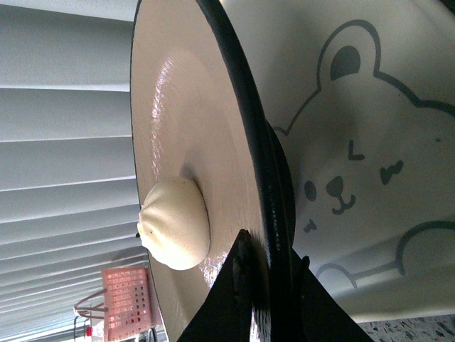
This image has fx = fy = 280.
How wide must the gripper open to fit around the bun @ column 175, row 224?
(1) 3cm
(2) 6cm
(3) 2cm
(4) 4cm
(4)
How far apart, point to point, are the plate @ column 178, row 128 and the bun @ column 175, row 224?
(1) 6cm
(2) 14cm
(1)
I'm trying to tell which is farther from the camera, the bun @ column 175, row 224 or the plate @ column 178, row 128.
(1) the bun
(2) the plate
(2)
